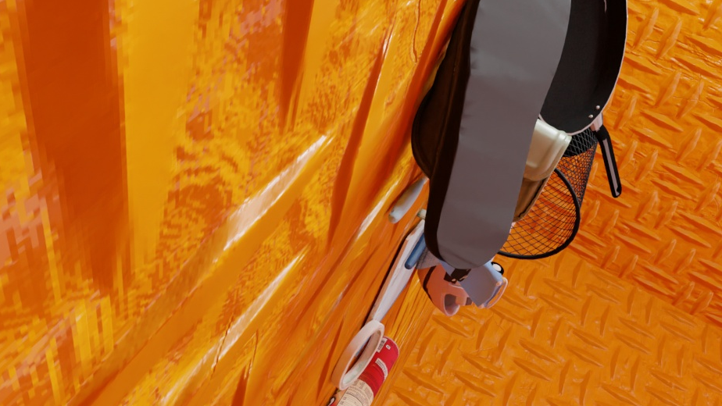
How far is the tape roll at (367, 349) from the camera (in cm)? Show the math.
Opposite edges: (380, 321), (336, 387)
Physical span ≈ 9.8 cm
Span in the image = √((380 − 336)² + (387 − 321)²) = 79 px
Focal length ≈ 720 px
Depth = focal length × physical span / span in the image = 720 × 9.8 / 79 = 89.3 cm
